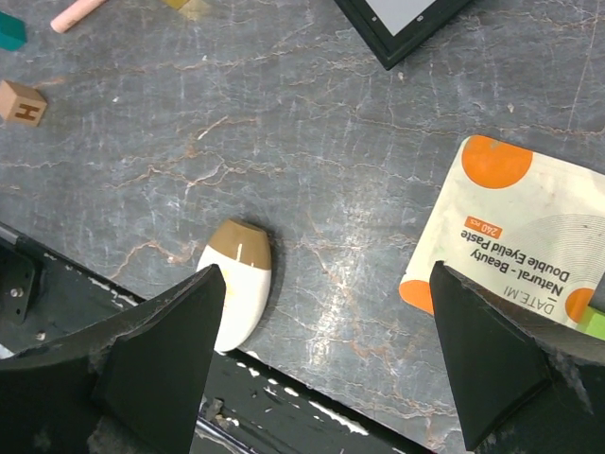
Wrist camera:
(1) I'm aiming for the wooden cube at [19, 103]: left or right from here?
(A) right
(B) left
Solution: (B) left
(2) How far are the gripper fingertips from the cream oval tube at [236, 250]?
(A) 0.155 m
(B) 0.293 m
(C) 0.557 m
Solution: (A) 0.155 m
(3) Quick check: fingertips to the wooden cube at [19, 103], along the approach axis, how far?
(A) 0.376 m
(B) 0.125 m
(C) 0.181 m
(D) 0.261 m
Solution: (D) 0.261 m
